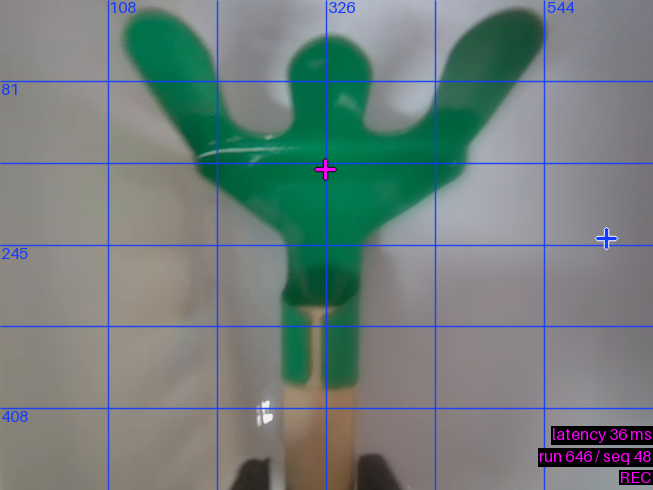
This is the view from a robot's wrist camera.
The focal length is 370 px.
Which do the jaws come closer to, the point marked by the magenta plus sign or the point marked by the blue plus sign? closer: the point marked by the magenta plus sign
